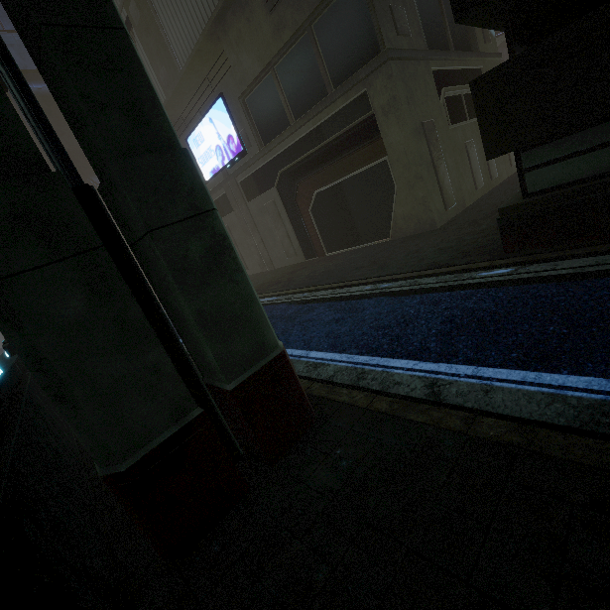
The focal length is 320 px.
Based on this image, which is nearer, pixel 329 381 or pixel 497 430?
pixel 497 430

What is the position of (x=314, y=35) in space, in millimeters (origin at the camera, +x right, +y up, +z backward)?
(385, 10441, -12305)

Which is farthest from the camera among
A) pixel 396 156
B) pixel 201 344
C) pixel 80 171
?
pixel 80 171

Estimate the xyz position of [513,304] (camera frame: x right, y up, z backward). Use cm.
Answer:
(327, 1, -494)

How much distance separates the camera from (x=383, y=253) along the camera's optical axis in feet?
39.4

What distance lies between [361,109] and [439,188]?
434 centimetres

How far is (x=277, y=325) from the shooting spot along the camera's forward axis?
892 cm

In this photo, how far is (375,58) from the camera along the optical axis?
10.9 meters

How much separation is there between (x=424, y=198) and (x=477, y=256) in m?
5.47

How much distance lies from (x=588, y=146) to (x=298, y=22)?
11828 mm

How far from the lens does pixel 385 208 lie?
13476 mm

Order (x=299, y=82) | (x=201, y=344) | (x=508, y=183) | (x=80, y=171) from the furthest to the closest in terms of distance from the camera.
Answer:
(x=80, y=171) > (x=508, y=183) > (x=299, y=82) > (x=201, y=344)

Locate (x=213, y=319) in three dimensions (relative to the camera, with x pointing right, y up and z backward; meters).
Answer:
(-0.96, -0.16, -3.36)

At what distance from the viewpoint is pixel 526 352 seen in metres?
3.79

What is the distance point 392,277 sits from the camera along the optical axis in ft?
28.8

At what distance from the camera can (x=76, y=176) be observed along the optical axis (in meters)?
3.09

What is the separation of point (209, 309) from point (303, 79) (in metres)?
14.1

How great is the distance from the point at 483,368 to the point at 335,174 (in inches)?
491

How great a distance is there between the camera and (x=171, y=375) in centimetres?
306

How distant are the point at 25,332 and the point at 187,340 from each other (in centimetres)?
149

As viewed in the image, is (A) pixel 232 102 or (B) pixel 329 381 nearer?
(B) pixel 329 381

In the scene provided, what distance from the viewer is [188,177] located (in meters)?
3.27

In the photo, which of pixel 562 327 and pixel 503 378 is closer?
pixel 503 378
